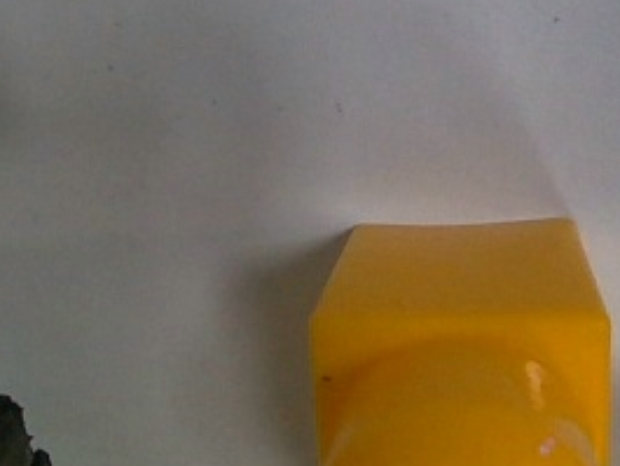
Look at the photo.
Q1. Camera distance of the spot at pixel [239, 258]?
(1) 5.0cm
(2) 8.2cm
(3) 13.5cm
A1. (3)

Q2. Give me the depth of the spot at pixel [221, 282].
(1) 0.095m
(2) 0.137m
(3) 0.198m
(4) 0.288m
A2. (2)

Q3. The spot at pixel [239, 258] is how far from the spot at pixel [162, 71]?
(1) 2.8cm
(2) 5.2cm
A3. (1)

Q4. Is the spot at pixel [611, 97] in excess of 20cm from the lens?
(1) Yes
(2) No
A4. (2)

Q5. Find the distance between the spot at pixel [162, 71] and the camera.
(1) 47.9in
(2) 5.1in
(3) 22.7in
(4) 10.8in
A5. (2)

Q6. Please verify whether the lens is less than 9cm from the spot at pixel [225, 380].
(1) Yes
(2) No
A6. (2)

